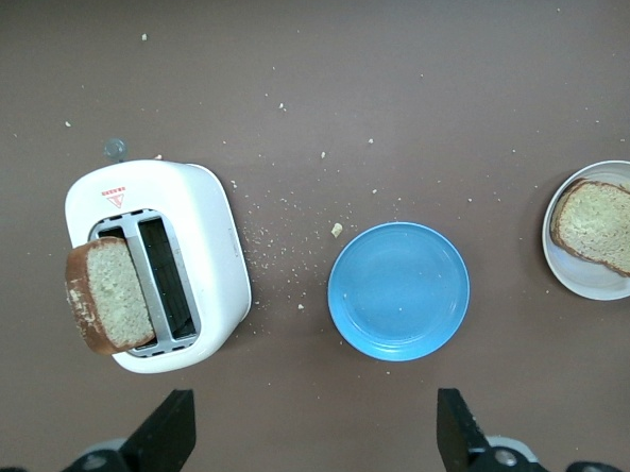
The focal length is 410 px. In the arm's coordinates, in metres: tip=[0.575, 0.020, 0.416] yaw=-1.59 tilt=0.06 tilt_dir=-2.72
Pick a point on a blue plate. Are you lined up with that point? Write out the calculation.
Blue plate: pixel (399, 282)
Going straight down, the gripper lands at: (328, 243)
Error right in the picture ≈ 0.100 m
Error up in the picture ≈ -0.056 m
Picture right, in the arm's axes = (cos(yaw), sin(yaw)) = (cos(-1.59), sin(-1.59)) = (-0.019, -1.000)
Picture up, in the arm's axes = (-sin(yaw), cos(yaw)) = (1.000, -0.019)
Move = error right · picture right + error up · picture up = 0.100 · (-0.019, -1.000) + (-0.056) · (1.000, -0.019) = (-0.058, -0.099) m
New position = tip + move = (0.575, 0.020) + (-0.058, -0.099) = (0.517, -0.079) m
Distance to move = √((-0.058)² + (-0.099)²) = 0.115 m
Lined up (within 0.02 m)? 0.115 ≥ 0.02, so no
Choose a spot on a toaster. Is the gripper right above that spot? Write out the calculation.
Toaster: pixel (168, 207)
Going straight down, the gripper lands at: (328, 243)
Error right in the picture ≈ -0.157 m
Error up in the picture ≈ 0.063 m
Picture right, in the arm's axes = (cos(yaw), sin(yaw)) = (cos(-1.59), sin(-1.59)) = (-0.019, -1.000)
Picture up, in the arm's axes = (-sin(yaw), cos(yaw)) = (1.000, -0.019)
Move = error right · picture right + error up · picture up = -0.157 · (-0.019, -1.000) + 0.063 · (1.000, -0.019) = (0.066, 0.156) m
New position = tip + move = (0.575, 0.020) + (0.066, 0.156) = (0.641, 0.176) m
Distance to move = √(0.066² + 0.156²) = 0.169 m
Lined up (within 0.02 m)? 0.169 ≥ 0.02, so no
